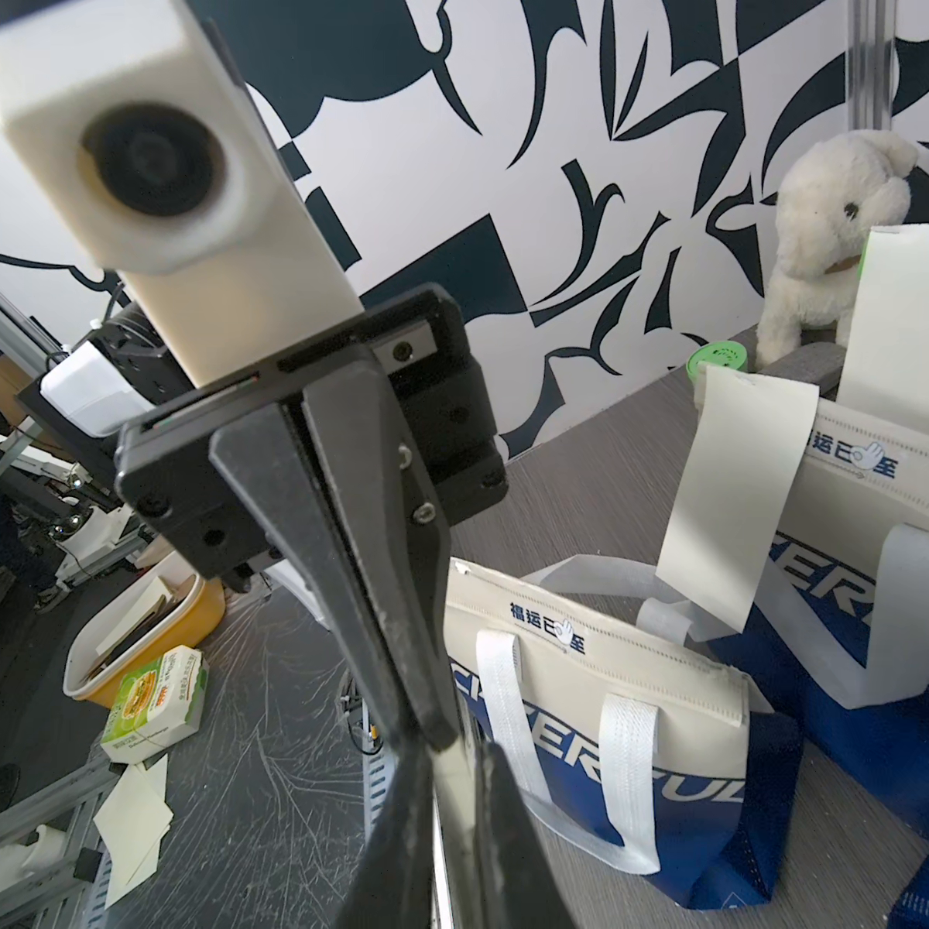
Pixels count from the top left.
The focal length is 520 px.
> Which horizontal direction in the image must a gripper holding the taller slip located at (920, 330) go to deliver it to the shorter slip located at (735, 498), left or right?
left
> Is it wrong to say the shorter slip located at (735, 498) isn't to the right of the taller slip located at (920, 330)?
no
